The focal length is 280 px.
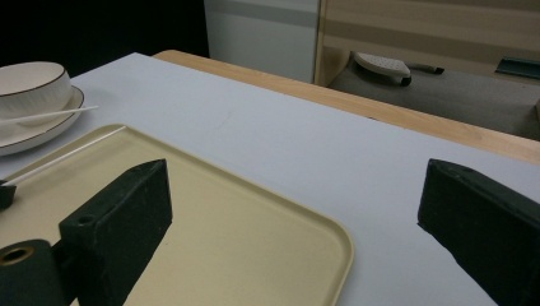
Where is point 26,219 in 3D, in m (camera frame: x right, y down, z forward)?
(-0.249, 0.069, 0.282)

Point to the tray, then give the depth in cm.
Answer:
[242, 249], 25.3 cm

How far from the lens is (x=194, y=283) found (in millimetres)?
229

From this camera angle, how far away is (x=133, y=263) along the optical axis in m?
0.069

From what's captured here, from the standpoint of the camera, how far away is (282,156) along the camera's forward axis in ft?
1.162

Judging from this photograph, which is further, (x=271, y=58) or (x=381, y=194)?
(x=271, y=58)

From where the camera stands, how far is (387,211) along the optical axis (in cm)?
28.6

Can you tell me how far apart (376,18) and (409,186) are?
1.183 meters

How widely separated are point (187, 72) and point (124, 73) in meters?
0.129

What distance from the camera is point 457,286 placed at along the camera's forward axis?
0.226 meters

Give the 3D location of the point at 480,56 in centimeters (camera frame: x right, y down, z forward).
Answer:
(87.1, -39.5, 113.2)

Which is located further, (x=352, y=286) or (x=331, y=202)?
(x=331, y=202)

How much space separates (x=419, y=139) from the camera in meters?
0.378

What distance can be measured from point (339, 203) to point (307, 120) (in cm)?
16.0

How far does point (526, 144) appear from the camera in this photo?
390 millimetres

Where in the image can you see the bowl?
(31, 87)

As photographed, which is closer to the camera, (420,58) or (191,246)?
(191,246)

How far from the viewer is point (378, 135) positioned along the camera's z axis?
385 millimetres

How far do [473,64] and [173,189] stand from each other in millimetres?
1352
